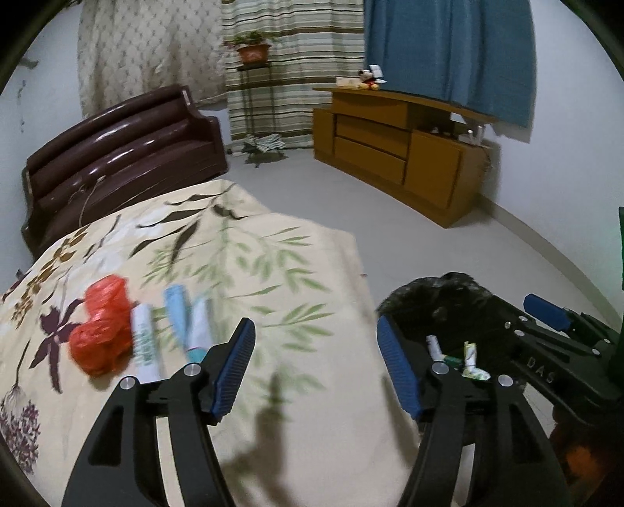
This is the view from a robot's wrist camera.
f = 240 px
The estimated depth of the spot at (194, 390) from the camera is 64mm.
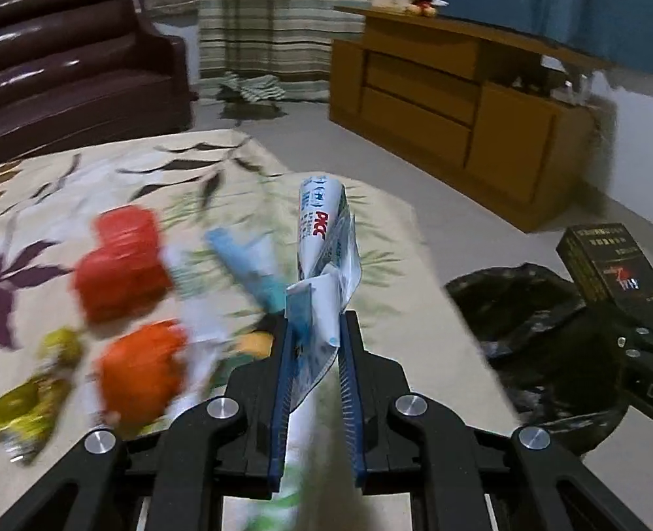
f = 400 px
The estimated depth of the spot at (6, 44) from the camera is 1411mm.
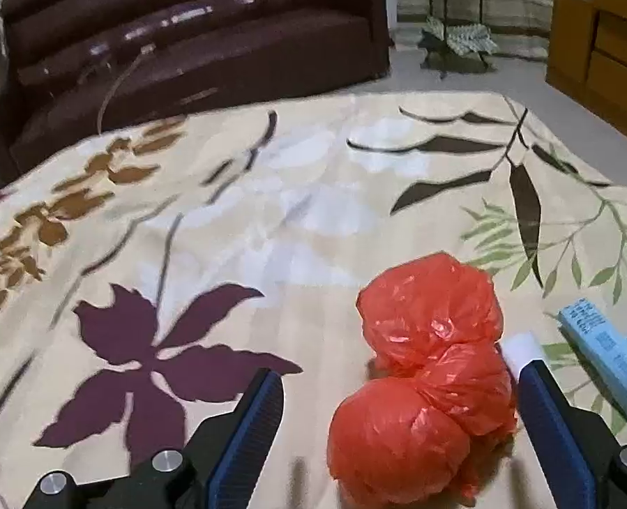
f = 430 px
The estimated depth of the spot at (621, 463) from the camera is 58mm.
